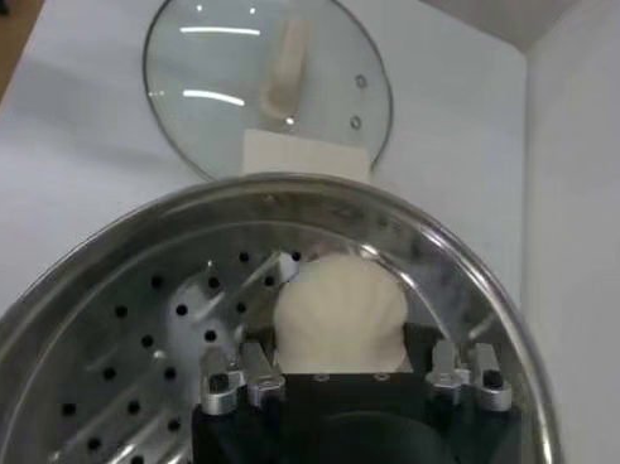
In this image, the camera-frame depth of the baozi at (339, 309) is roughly 22.5 cm.
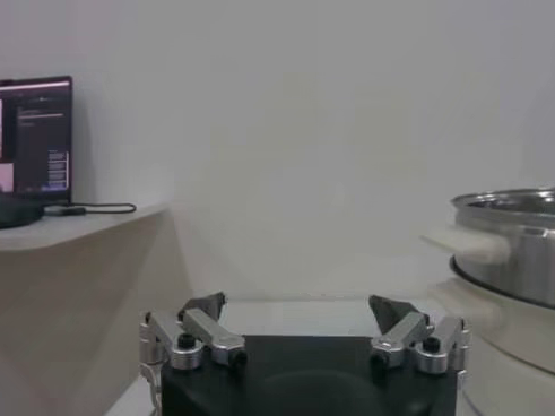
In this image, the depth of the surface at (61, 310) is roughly 80.3 cm.
